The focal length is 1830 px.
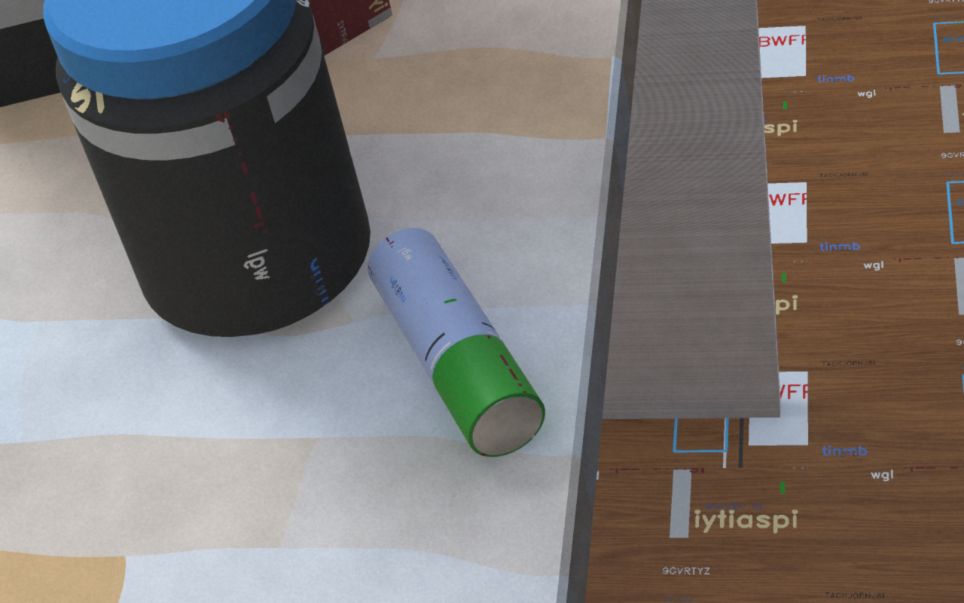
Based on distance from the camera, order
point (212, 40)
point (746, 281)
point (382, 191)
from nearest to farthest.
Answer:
point (212, 40), point (382, 191), point (746, 281)

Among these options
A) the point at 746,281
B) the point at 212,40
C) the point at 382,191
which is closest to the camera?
the point at 212,40

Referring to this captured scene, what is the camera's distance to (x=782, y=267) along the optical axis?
176.3 centimetres

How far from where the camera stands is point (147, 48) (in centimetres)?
43.2

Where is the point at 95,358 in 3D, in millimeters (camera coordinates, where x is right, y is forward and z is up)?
(-107, 507, -16)

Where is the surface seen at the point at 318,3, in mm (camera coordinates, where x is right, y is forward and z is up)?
(-51, 574, 93)

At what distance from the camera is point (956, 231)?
1.76m

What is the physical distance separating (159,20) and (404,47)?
155mm

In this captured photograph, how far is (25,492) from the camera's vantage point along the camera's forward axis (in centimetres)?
47.7

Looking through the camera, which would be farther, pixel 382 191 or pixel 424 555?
pixel 382 191

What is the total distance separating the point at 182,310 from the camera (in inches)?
19.43

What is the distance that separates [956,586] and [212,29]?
1179 millimetres

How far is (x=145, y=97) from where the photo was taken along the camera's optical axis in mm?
441

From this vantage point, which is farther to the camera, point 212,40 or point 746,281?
point 746,281

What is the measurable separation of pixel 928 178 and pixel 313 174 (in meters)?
1.43

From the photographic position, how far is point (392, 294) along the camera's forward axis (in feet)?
1.59

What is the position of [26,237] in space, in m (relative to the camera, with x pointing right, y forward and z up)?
(-0.136, 0.548, 0.019)

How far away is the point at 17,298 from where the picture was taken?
20.84 inches

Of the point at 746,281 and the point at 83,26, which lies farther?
the point at 746,281

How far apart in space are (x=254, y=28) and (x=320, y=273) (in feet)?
0.26

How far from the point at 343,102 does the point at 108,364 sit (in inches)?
4.66

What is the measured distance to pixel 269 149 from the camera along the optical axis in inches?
18.02
